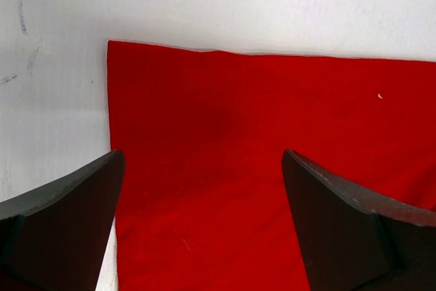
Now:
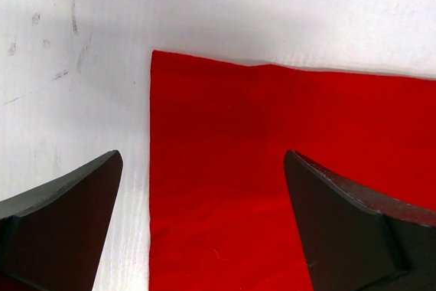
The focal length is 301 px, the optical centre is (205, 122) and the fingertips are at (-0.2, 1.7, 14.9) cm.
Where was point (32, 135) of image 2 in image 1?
out of view
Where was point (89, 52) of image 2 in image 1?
[41, 53]
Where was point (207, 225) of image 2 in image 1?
[174, 215]
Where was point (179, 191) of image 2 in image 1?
[144, 185]
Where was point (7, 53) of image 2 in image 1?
out of view
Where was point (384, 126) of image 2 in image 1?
[318, 101]
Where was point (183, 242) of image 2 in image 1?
[152, 237]
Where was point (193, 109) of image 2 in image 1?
[152, 99]
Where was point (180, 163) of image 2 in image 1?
[143, 157]
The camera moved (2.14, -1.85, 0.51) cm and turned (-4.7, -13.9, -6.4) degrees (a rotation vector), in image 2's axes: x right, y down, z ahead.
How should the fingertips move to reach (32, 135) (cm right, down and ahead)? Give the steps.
Same point in image 1: out of view, so can't triangulate
Depth by eye ≈ 17.3 cm
Right of the camera = (x − centre x) × depth ÷ focal length = (32 − 205) × 17.3 ÷ 301 = -9.9 cm
Down from the camera = (y − centre y) × depth ÷ focal length = (135 − 122) × 17.3 ÷ 301 = 0.7 cm
Offset = (right, down, depth) − fingertips = (-9.9, 0.7, 17.3) − (-0.2, 1.7, 14.9) = (-9.7, -1.0, 2.4) cm
Between the fingers? no
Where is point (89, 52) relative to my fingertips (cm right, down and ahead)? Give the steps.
Same point in image 1: (41, 53)
Lens distortion: small
With the camera's turn undone = (41, 53) rotated by (4.7, 13.9, 6.4) degrees = (133, 21)
Shift in x = 133 − 89 = 44 px
Pixels from centre = 133 − 205 = -72 px
Depth = (focal length × move right − pixels from centre × move ahead) ÷ shift = (301 × 2.14 − (-72) × 0.51) ÷ 44 = (644.14 − (-36.72)) ÷ 44 = 680.86 ÷ 44 = 15.5 cm
Right of the camera = (x − centre x) × depth ÷ focal length = (89 − 205) × 15.5 ÷ 301 = -6.0 cm
Down from the camera = (y − centre y) × depth ÷ focal length = (52 − 122) × 15.5 ÷ 301 = -3.6 cm
Offset = (right, down, depth) − fingertips = (-6.0, -3.6, 15.5) − (-0.2, 1.7, 14.9) = (-5.8, -5.3, 0.6) cm
Between the fingers? no
